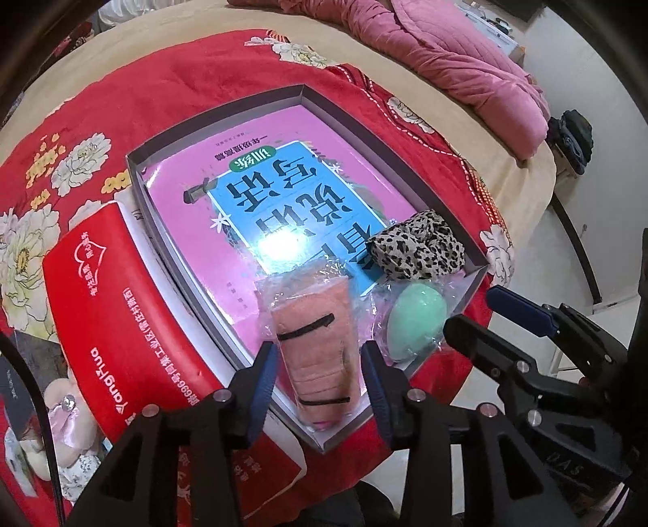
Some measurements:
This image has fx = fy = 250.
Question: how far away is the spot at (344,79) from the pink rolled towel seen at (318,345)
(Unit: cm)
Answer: about 39.1 centimetres

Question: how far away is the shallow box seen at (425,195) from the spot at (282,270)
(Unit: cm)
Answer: about 16.0 centimetres

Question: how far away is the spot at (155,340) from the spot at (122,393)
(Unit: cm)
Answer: about 3.1 centimetres

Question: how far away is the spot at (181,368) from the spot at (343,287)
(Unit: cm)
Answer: about 9.1 centimetres

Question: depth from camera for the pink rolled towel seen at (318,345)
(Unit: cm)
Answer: about 13.1 centimetres

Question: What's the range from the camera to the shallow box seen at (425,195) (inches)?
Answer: about 8.9 inches

